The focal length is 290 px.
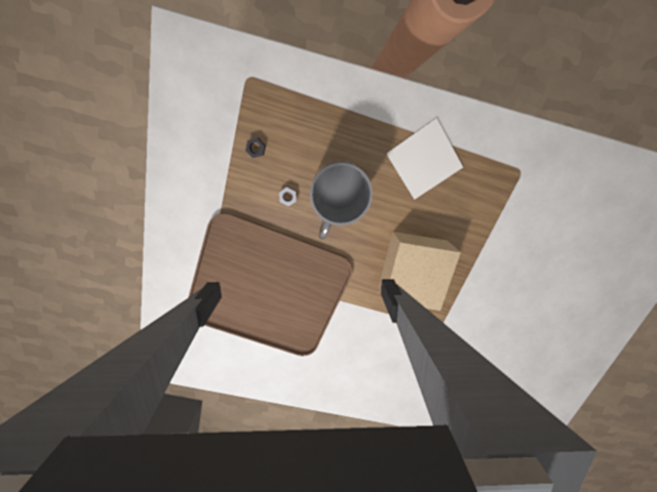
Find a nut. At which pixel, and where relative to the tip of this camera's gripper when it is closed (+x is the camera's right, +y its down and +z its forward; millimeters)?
[286,201], offset (-51, -93, 303)

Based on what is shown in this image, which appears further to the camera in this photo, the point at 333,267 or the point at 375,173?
the point at 333,267

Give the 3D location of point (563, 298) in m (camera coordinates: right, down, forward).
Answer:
(0.428, 0.097, 0.528)

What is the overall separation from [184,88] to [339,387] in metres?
0.598

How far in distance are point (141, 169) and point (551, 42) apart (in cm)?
142.3

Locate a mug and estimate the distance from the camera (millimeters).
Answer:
[340, 194], 459 millimeters

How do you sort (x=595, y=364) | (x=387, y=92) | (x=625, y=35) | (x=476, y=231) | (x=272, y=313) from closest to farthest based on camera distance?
(x=387, y=92)
(x=476, y=231)
(x=272, y=313)
(x=595, y=364)
(x=625, y=35)

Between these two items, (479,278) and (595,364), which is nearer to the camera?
(479,278)

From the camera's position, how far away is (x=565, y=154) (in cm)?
44.3

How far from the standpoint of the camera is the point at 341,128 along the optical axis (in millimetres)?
430

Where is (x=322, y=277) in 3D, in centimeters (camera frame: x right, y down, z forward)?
(-1.0, 5.5, 51.0)

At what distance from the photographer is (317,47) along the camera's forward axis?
2.983 ft

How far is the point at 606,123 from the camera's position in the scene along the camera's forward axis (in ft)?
3.229

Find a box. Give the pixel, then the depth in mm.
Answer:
[421,267], 445 mm

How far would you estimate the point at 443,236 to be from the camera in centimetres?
48.7

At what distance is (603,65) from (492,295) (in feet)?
3.190

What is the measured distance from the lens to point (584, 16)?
88.2 cm

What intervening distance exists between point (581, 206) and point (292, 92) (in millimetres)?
492

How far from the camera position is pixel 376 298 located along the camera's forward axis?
0.528 meters

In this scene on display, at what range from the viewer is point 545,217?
1.564ft

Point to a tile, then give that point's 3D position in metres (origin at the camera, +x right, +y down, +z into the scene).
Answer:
(425, 159), at (0.148, -0.132, 0.441)

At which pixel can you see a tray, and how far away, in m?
(270,284), 0.514 m
